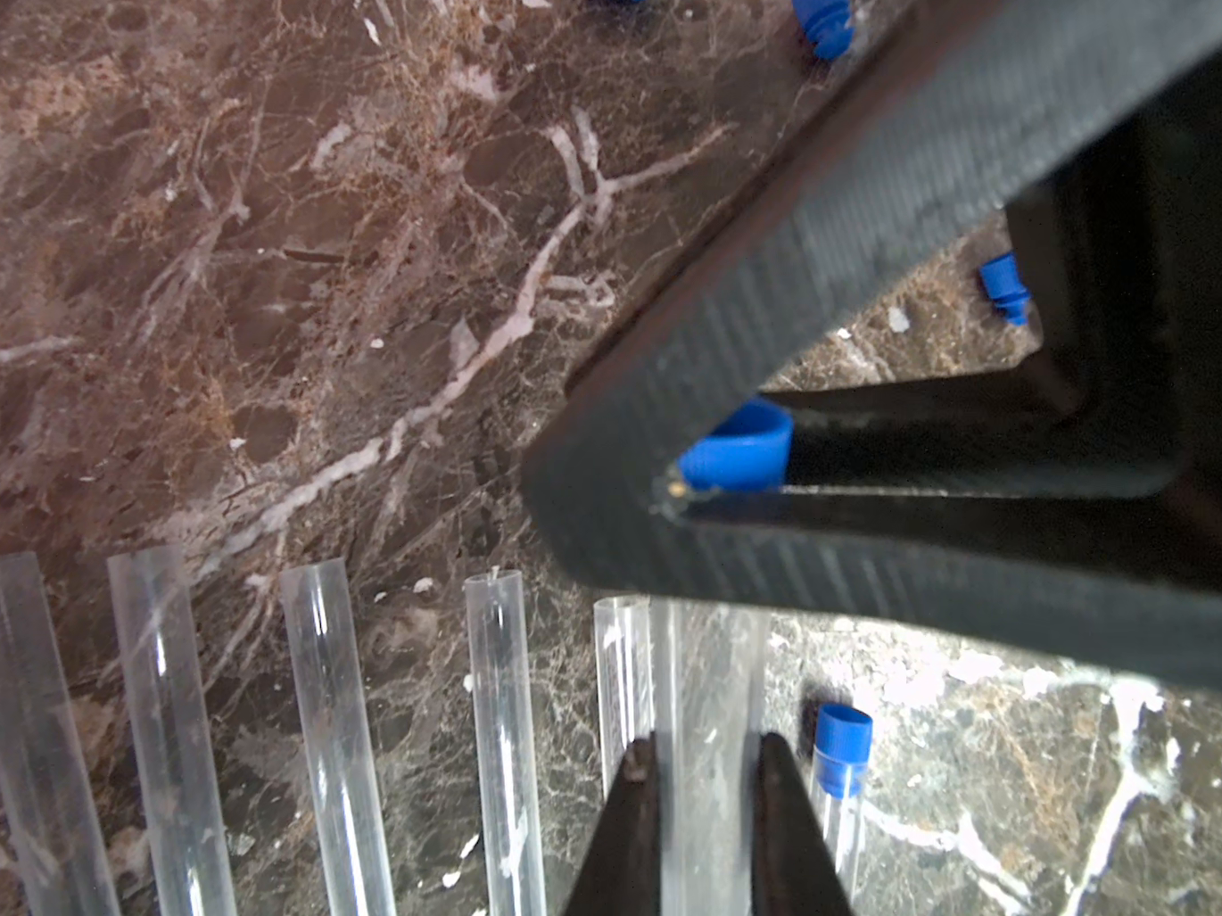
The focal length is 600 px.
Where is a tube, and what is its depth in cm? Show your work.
Location: (151, 586)
Endpoints: (139, 769), (213, 759)
Apparent span = √((213 - 139)² + (769 - 759)²) = 75 px
Actual span ≈ 1.9 cm
Distance = focal length × actual span / apparent span = 600 × 1.9 / 75 = 15.2 cm
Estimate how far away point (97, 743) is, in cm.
16.1
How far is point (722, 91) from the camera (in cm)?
18.6
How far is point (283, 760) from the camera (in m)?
0.165
